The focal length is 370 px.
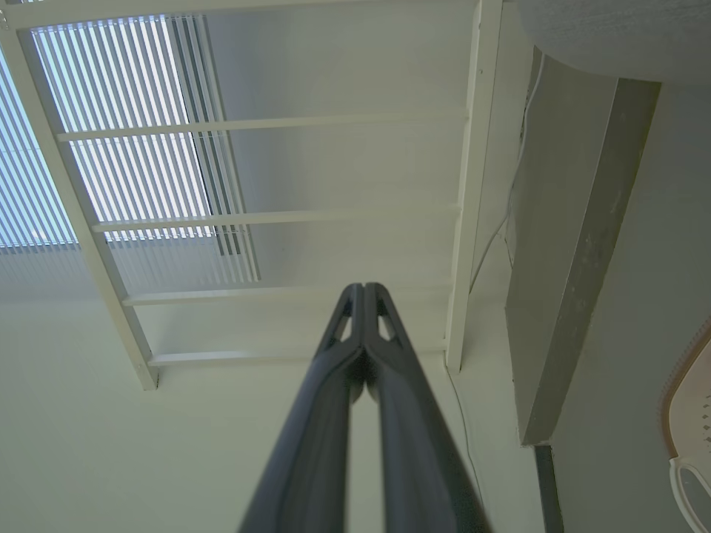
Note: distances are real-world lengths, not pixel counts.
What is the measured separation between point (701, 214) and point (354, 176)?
734 mm

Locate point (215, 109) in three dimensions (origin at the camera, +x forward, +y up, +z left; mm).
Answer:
(781, 343, 306)

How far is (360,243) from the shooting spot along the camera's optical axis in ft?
3.538

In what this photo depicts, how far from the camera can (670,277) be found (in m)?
0.550

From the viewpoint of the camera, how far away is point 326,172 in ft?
3.293

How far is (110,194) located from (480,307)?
101.6 cm

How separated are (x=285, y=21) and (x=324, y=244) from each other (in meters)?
0.575

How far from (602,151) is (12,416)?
161.1cm

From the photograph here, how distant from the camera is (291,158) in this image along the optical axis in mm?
985

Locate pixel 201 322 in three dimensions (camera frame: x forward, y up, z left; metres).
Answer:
(1.061, -0.165, 0.453)

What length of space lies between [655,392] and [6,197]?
1670 millimetres

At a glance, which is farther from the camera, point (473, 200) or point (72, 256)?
point (72, 256)

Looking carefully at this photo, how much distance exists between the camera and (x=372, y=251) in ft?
3.547

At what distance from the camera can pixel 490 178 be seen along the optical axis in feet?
3.196

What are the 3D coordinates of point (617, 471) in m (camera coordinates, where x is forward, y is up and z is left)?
(0.694, -0.405, -0.516)

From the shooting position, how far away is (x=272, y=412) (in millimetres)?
991

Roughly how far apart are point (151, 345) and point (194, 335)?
0.129 metres

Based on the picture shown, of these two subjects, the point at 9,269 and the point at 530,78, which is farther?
the point at 9,269

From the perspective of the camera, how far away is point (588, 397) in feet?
2.561

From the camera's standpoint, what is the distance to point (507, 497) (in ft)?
3.026
